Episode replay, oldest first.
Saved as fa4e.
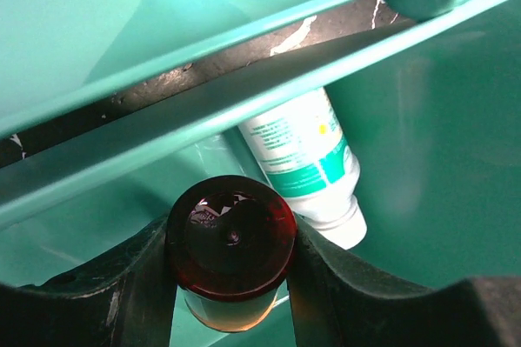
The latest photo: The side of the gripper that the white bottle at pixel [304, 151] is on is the right.
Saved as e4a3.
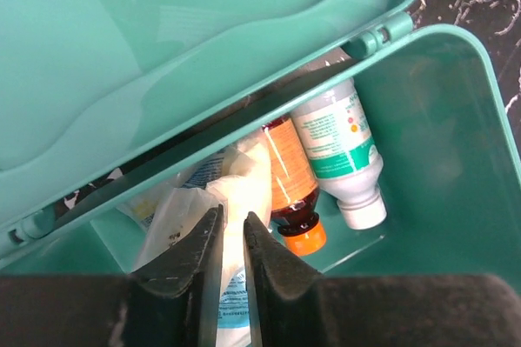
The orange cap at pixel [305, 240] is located 3.6 in from the end effector's fingertips.
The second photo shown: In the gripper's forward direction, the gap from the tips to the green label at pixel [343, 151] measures 2.5 in.
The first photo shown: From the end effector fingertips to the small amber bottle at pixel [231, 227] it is 1.2 in.
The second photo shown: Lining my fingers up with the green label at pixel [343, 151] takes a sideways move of 2.6 in right.
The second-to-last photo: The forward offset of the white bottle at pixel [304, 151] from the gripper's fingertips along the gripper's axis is 0.9 in.
